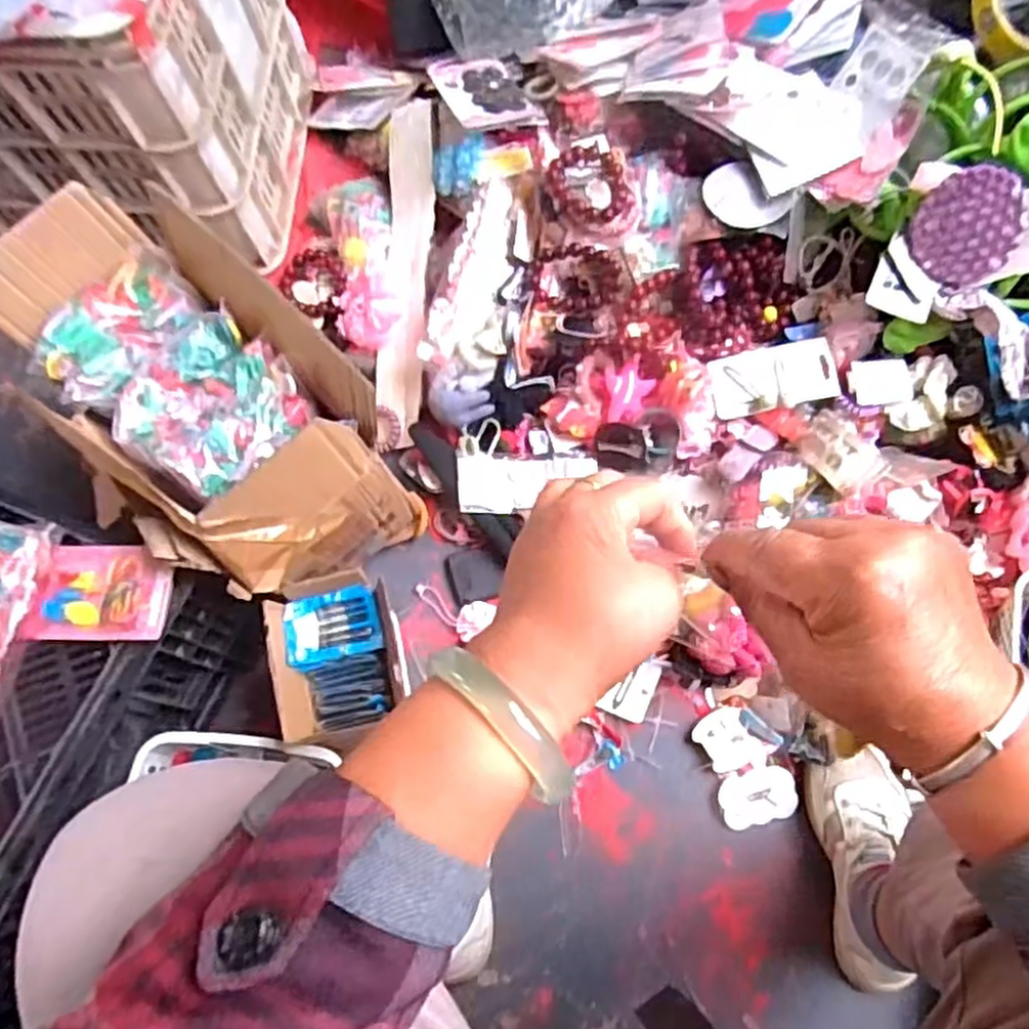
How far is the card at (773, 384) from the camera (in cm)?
78.2
